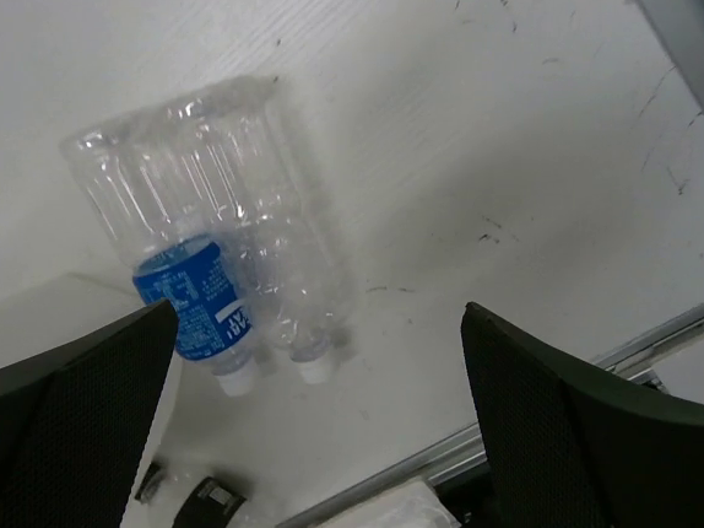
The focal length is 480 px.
Question: Is 470 mm more than the distance from the fingertips to the white cap @ (x=317, y=371)?
Answer: yes

Question: lateral offset of the bottle @ (x=191, y=508) from the gripper fingers? I need it in mm. A rough figure will do. Positive means right.
Answer: -116

Question: Along the approach vector, what's the offset from the TCP to the bottle @ (x=191, y=508)? I need it in mm. A rough figure will do.
Answer: 6

